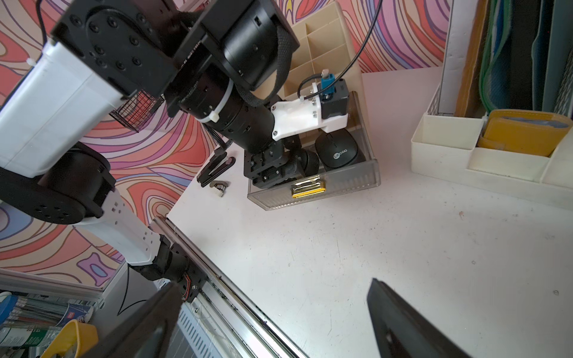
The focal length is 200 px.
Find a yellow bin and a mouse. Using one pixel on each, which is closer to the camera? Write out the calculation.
Yellow bin: at (78, 332), depth ≈ 53.8 cm
Mouse: at (339, 152), depth ≈ 30.3 cm
Comparison: 30.3 < 53.8
Closer to the camera: mouse
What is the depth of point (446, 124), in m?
0.37
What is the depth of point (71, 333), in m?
0.57
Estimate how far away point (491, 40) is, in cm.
25.8
